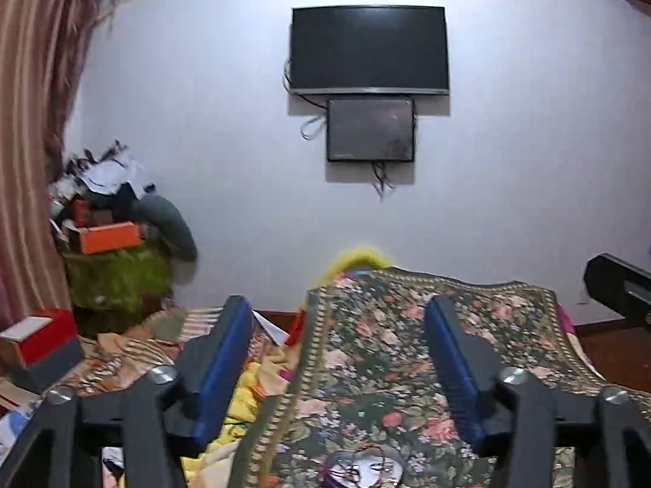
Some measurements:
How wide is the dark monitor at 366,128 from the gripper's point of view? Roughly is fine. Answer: approximately 39 cm
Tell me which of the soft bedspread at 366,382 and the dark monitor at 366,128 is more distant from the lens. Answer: the dark monitor
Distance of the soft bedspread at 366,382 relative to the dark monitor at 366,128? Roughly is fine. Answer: approximately 115 cm
